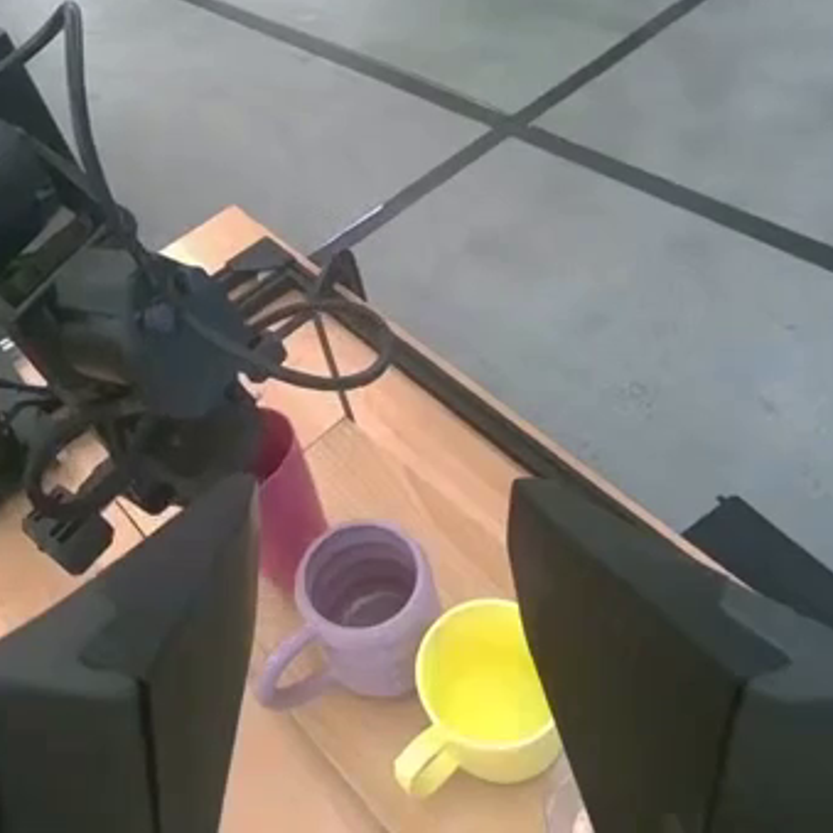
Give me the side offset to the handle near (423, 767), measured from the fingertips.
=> Right 0.052 metres.
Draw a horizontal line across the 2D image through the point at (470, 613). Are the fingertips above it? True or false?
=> True.
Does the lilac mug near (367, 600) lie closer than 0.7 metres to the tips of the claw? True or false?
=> True.
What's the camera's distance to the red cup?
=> 0.549 metres.
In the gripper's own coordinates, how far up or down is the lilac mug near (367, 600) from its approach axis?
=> Down 0.268 metres.
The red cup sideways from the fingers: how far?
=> Left 0.033 metres.
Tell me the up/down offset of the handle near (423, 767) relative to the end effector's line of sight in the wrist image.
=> Down 0.318 metres.
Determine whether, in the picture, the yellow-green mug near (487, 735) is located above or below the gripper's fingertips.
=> Below.
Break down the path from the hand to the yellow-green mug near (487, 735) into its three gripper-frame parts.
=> Right 0.093 metres, down 0.313 metres, forward 0.284 metres.
